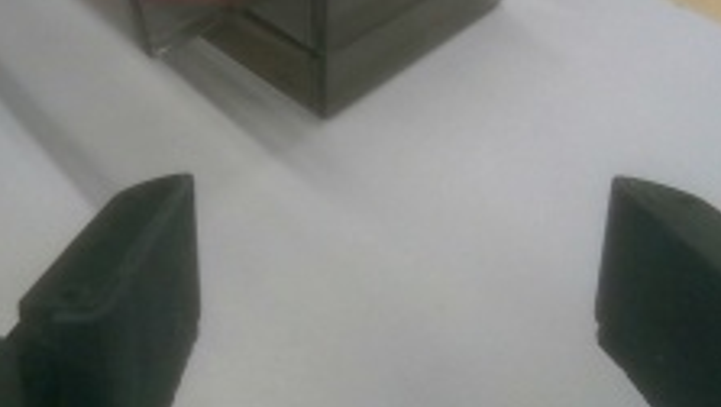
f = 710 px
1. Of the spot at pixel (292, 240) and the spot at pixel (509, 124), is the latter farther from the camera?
yes
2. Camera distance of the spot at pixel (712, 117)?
32.0 cm
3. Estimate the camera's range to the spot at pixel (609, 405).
23.1 cm
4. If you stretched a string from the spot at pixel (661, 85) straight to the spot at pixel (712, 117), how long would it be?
2.8 cm
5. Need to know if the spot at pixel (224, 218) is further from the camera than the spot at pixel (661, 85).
no
